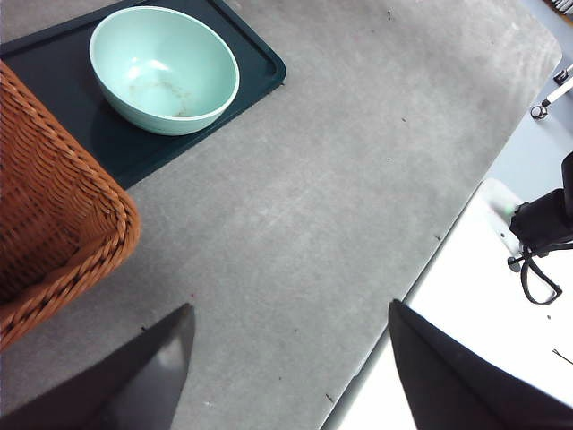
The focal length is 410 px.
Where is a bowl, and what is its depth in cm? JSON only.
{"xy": [164, 68], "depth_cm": 39.7}
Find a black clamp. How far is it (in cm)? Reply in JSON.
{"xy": [543, 229], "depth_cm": 46.9}
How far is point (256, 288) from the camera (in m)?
0.352
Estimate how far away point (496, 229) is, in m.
0.499
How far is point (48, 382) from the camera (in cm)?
27.0
